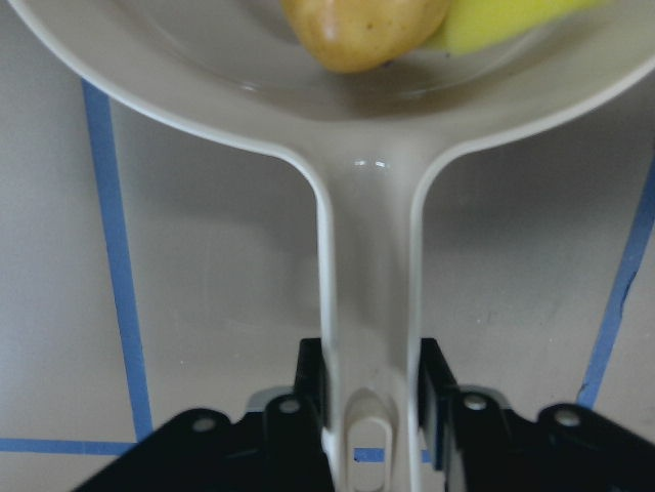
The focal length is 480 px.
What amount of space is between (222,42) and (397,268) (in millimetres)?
105

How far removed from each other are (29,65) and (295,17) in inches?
4.33

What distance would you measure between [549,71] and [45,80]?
188 mm

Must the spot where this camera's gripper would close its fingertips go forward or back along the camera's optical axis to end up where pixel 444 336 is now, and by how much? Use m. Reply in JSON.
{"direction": "forward", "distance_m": 0.079}

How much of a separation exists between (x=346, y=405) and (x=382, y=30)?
0.393 feet

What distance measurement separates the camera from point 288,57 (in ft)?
0.588

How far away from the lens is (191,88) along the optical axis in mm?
168

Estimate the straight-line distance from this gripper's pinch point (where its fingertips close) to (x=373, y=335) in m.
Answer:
0.009

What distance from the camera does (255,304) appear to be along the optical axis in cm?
22.9

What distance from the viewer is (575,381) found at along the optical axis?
0.250m

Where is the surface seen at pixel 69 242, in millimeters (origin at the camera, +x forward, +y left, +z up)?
(215, 120, 1)

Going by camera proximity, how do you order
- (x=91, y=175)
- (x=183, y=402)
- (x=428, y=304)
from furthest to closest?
(x=183, y=402)
(x=428, y=304)
(x=91, y=175)

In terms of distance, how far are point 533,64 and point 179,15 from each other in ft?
0.418

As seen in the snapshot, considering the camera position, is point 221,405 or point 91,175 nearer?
point 91,175

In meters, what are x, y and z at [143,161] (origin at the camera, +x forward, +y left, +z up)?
(0.201, 0.081, 0.035)

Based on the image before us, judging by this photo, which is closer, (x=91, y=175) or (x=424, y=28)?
(x=424, y=28)

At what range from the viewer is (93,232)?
21.3cm

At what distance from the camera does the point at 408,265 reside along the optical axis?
5.78 inches

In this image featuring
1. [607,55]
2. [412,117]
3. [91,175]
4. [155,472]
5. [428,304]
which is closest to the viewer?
[155,472]

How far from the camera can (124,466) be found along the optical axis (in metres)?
0.089

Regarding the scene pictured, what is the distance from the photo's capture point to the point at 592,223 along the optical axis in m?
0.215

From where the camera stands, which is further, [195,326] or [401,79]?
[195,326]

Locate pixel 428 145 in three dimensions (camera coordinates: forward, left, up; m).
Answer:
(0.147, -0.028, 0.031)

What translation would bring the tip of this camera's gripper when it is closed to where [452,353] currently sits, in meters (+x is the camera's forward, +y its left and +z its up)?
(0.083, -0.048, -0.016)

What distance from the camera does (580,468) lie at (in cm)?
9.8

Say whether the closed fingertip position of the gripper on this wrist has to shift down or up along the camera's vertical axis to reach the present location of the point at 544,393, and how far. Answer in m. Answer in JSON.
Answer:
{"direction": "down", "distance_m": 0.040}
